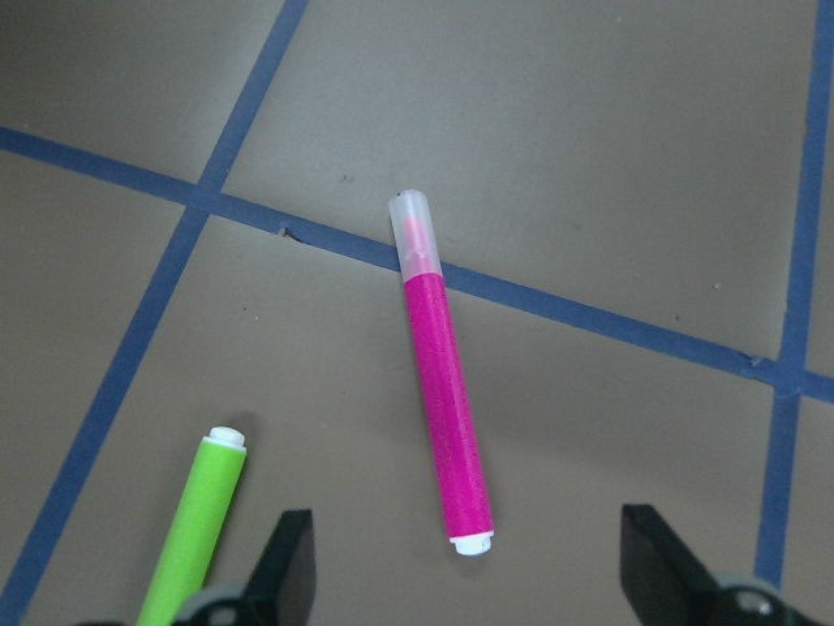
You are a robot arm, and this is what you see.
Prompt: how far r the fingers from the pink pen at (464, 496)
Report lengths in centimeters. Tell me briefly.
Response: approx 4.5 cm

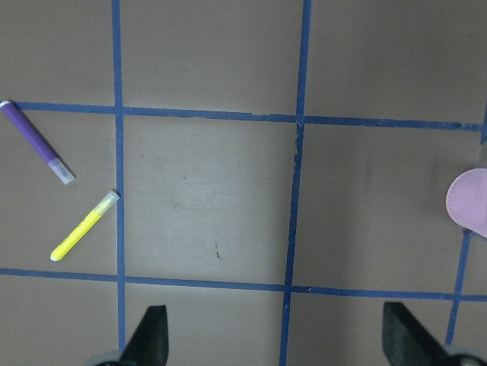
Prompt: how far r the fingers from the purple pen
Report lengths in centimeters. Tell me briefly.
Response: approx 44.4 cm

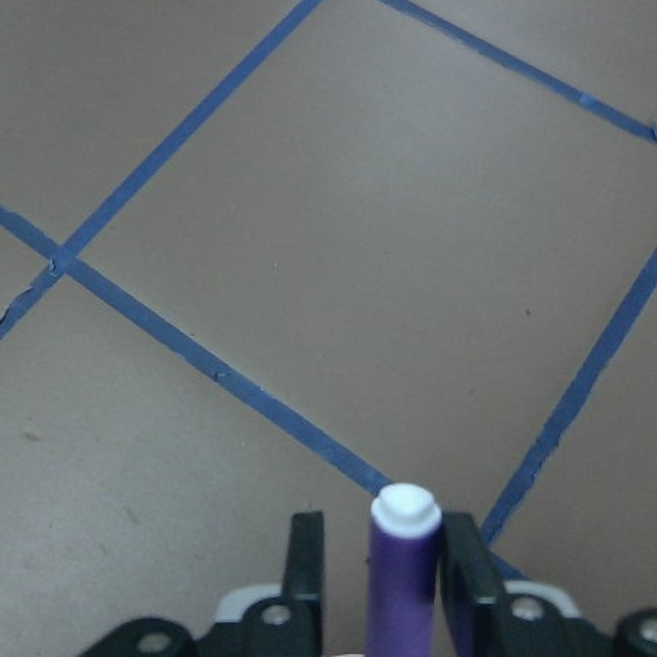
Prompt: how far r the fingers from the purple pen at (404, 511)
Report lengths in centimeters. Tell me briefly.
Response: approx 1.9 cm

